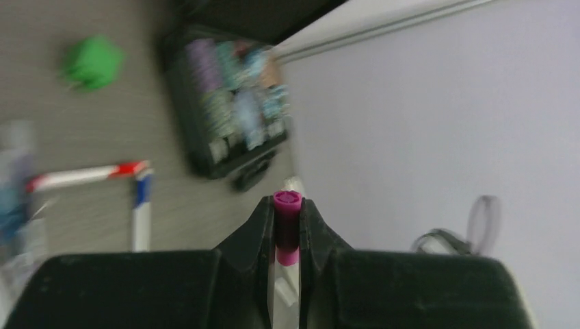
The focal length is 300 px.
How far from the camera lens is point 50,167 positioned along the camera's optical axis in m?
0.262

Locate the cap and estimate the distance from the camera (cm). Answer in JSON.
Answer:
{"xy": [287, 205], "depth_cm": 11.8}

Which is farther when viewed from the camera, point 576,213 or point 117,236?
point 576,213

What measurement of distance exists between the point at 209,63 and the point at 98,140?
182mm

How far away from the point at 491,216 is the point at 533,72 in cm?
35.9

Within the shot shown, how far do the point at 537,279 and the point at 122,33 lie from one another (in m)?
0.992

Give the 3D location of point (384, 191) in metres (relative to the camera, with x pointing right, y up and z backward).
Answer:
(0.265, -0.070, -0.826)

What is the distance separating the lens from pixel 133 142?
0.350 m

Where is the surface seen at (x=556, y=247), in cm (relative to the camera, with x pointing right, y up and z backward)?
(63.9, -19.4, -70.1)

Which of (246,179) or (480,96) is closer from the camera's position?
(246,179)

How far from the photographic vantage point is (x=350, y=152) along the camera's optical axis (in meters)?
0.850

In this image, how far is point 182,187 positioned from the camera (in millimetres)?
418

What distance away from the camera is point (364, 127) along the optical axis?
83.3cm

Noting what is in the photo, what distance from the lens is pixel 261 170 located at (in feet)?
1.972

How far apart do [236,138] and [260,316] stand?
1.410 ft

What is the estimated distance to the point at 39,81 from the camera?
0.865 feet

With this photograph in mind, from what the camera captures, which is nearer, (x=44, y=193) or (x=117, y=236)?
(x=44, y=193)

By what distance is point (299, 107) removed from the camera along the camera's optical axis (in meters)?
0.890
